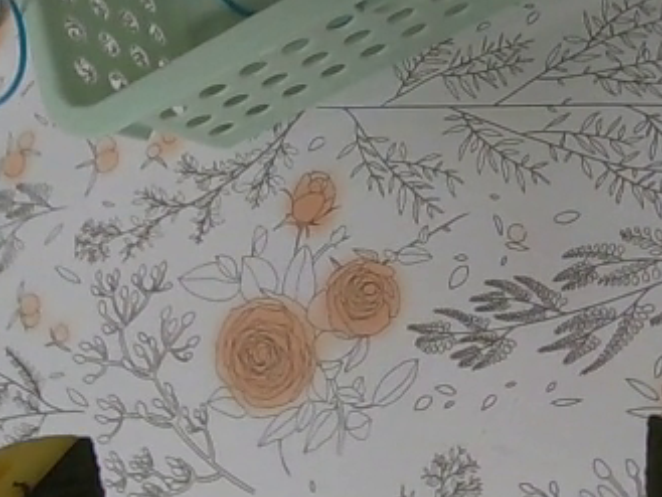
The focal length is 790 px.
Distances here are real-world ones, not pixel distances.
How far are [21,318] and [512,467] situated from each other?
0.201 meters

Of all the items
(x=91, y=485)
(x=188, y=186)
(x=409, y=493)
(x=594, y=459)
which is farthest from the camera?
(x=188, y=186)

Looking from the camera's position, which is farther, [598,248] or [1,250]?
[1,250]

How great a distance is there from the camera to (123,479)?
300 mm

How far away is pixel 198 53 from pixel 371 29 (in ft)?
0.181

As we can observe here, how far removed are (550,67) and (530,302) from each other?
0.077m

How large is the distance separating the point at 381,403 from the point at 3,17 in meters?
0.238

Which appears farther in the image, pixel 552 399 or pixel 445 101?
pixel 445 101

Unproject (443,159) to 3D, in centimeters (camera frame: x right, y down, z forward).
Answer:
(3.8, -3.0, 26.3)

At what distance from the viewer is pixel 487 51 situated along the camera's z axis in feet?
0.852

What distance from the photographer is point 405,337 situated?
263 millimetres

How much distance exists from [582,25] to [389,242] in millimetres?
96

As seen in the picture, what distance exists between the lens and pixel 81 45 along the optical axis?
240 mm

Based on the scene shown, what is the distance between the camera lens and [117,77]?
0.831 ft

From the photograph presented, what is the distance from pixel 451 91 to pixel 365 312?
0.265ft

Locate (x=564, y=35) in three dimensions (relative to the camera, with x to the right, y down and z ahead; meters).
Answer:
(0.077, -0.070, 0.250)

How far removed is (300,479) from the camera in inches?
10.75

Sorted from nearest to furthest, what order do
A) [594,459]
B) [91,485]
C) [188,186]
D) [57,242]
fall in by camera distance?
[91,485] < [594,459] < [188,186] < [57,242]

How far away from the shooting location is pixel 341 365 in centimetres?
27.1

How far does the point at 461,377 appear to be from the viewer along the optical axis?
255mm

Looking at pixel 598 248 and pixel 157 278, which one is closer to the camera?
pixel 598 248

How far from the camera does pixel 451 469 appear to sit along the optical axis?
0.254 meters

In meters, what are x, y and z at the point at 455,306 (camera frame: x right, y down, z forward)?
(0.041, 0.019, 0.257)
